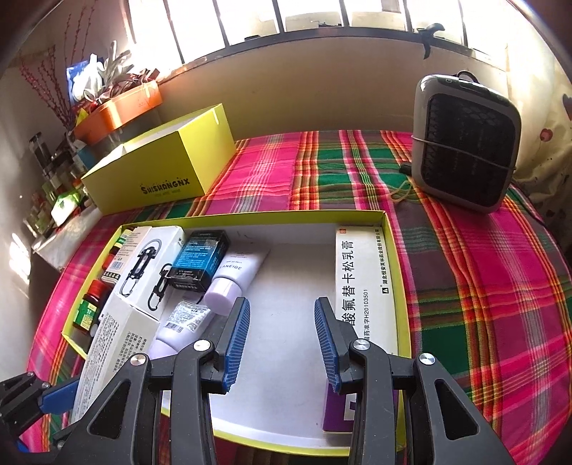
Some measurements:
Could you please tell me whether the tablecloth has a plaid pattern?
Yes, the tablecloth is plaid.
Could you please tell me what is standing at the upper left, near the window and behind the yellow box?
A planter with plants
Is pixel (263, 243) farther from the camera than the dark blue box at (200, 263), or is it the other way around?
pixel (263, 243)
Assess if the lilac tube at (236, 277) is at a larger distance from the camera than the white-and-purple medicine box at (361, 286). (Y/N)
Y
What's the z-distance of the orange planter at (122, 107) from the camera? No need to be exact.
33 cm
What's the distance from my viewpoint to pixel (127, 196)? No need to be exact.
29 cm
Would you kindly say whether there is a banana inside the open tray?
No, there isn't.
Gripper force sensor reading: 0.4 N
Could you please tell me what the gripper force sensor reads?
0.4 N
